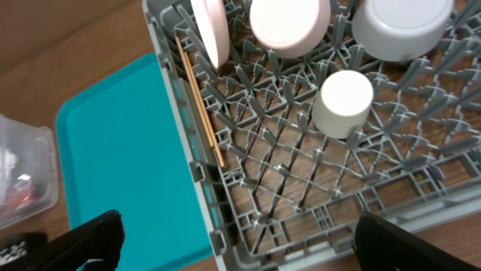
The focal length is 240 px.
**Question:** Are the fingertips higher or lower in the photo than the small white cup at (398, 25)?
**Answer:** lower

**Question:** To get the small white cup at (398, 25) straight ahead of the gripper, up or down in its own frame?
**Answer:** up

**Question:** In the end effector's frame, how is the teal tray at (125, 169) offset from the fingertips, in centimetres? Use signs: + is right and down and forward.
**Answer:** -22.3, 18.9, 33.1

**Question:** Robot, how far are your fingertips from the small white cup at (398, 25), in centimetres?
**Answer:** 33.4

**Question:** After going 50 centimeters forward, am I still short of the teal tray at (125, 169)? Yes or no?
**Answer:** no

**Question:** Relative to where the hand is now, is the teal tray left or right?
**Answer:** left

